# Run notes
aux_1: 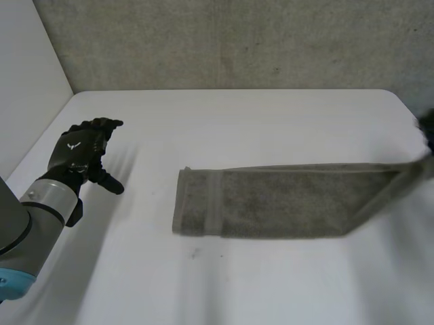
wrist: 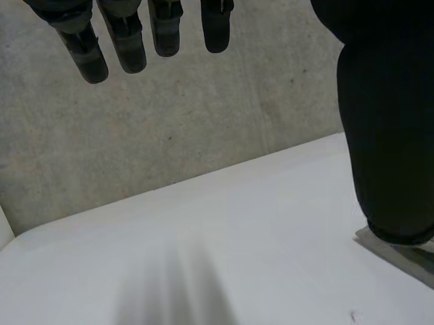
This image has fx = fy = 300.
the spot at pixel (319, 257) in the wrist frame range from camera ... 27.2 cm
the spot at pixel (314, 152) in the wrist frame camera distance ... 62.0 cm
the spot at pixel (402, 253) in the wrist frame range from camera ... 24.2 cm
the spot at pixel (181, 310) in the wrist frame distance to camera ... 25.3 cm
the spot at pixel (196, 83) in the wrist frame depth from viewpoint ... 66.1 cm
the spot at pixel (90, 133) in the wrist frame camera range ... 63.2 cm
